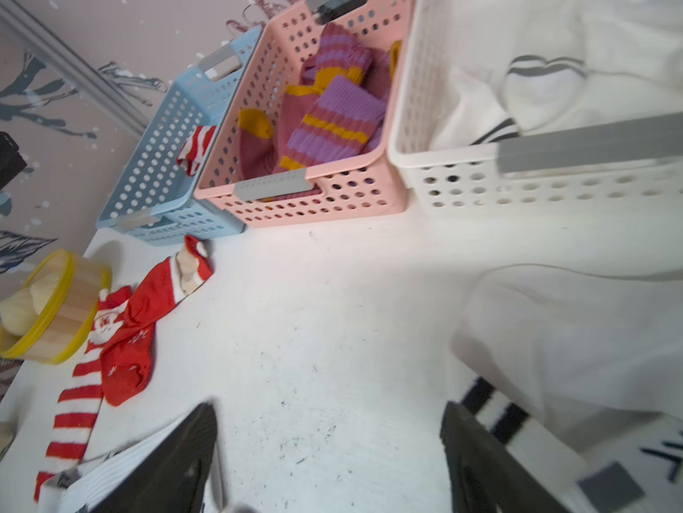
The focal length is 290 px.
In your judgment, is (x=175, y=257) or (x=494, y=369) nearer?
(x=494, y=369)

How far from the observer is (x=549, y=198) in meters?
0.20

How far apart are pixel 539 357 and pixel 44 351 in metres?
0.60

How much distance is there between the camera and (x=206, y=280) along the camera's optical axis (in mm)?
355

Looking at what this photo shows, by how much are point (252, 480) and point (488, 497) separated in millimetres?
220

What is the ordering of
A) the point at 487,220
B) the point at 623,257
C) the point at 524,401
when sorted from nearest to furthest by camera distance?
the point at 524,401, the point at 623,257, the point at 487,220

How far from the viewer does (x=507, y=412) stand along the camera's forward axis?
15.7 cm

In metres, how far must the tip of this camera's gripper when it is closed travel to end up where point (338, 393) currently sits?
0.14

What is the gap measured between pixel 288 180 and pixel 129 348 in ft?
0.99

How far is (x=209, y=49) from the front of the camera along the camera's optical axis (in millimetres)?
532

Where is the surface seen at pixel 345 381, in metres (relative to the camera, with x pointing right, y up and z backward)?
(0.002, -0.092, -0.228)

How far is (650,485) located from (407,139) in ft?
0.70

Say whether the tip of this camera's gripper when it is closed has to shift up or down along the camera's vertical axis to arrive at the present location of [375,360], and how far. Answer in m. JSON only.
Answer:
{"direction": "down", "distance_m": 0.025}

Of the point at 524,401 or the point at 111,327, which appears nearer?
the point at 524,401

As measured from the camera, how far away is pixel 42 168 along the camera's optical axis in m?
0.56

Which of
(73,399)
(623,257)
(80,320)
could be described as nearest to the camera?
(623,257)

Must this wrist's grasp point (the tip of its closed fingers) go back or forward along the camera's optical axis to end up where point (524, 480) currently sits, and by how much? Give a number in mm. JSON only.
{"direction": "back", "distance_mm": 31}

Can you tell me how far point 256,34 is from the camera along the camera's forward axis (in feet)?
1.35

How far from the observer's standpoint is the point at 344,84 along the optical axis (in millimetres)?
312

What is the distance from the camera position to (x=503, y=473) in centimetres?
6.6

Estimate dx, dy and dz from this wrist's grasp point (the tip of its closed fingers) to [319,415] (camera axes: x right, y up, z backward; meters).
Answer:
(-0.013, -0.066, -0.130)

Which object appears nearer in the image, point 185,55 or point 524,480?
point 524,480

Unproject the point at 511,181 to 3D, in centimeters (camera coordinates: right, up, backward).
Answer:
(10.7, 4.4, -18.8)

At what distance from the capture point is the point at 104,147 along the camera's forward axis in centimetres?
65.3

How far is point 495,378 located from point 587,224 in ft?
0.39

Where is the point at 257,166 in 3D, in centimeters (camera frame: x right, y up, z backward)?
(-10.6, 10.5, -35.1)

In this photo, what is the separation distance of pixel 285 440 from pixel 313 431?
1.01 inches
